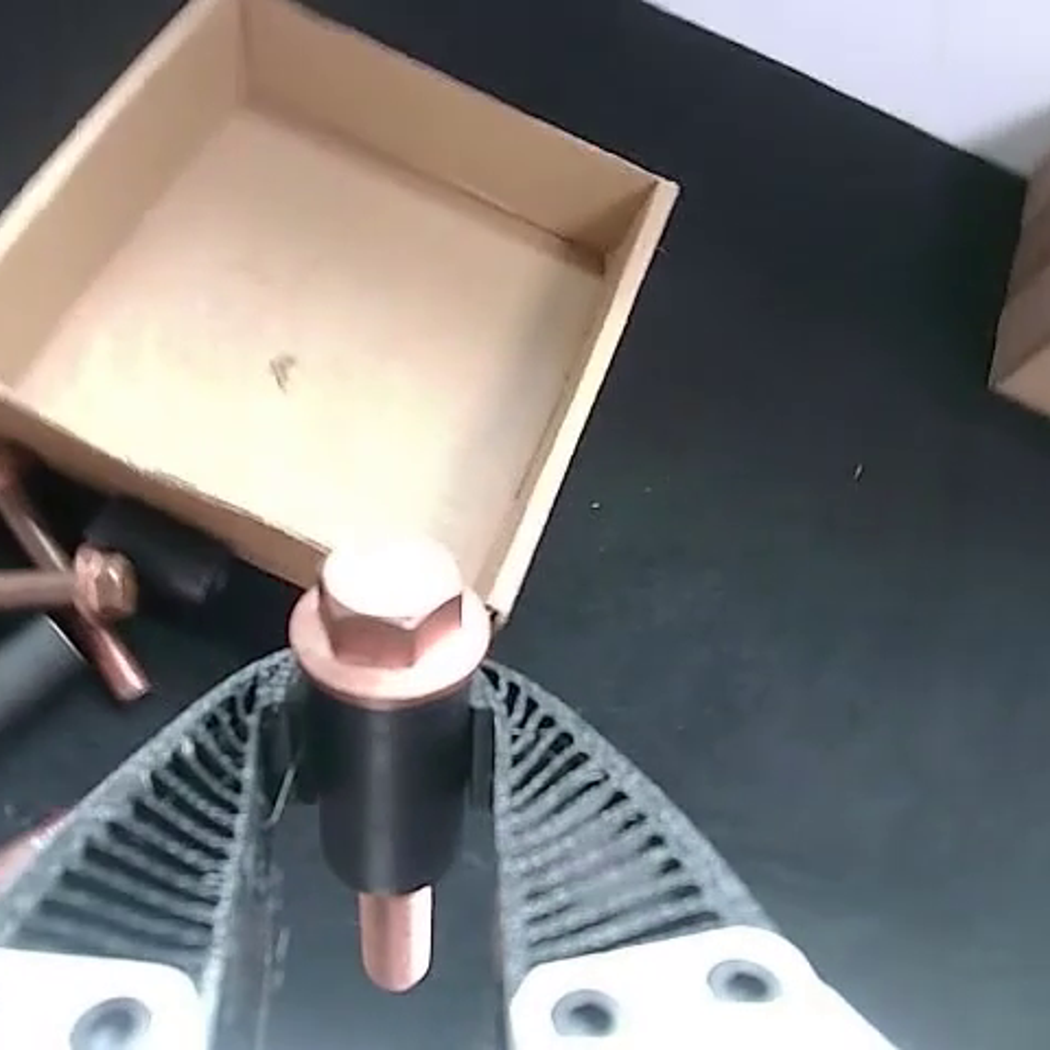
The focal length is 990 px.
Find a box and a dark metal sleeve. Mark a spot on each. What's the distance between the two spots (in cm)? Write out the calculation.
Box: at (305, 300), depth ~ 31.8 cm
Dark metal sleeve: at (14, 679), depth ~ 25.0 cm
Gap in the image plane ~ 12.8 cm
Depth gap = 31.8 - 25.0 = 6.8 cm
Straight-line distance = sqrt(gap in the image plane**2 + depth gap**2) = sqrt(12.8**2 + 6.8**2) = 14.5 cm
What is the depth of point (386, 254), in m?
0.33
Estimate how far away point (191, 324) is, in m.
0.31
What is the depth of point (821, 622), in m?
0.30
